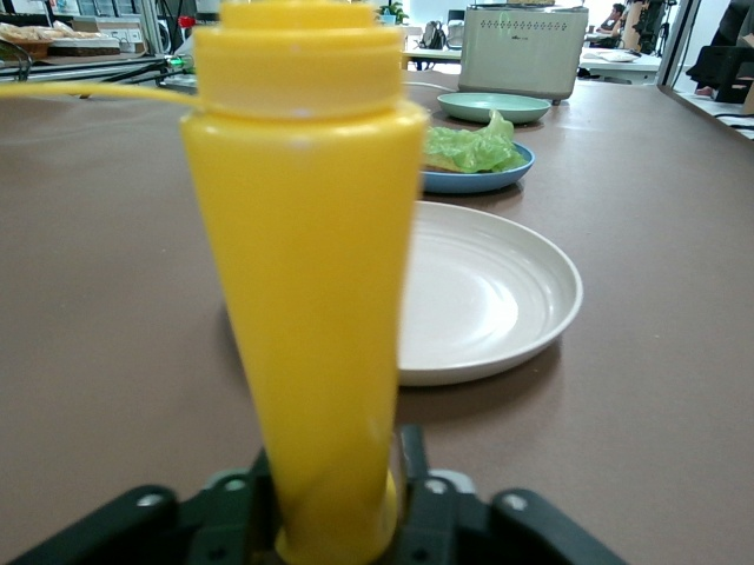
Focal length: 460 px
* **the yellow squeeze bottle above/below tool axis (wrist cam):** 3.6 in up
* **sideways and up-down TCP shift to the blue plate at <441, 183>:** 2.8 in right and 4.8 in up
* **the lettuce leaf lateral offset from the fingertips:** 4.6 in right
* **the lettuce leaf vertical misalignment, end effector frame:** 6.2 in up
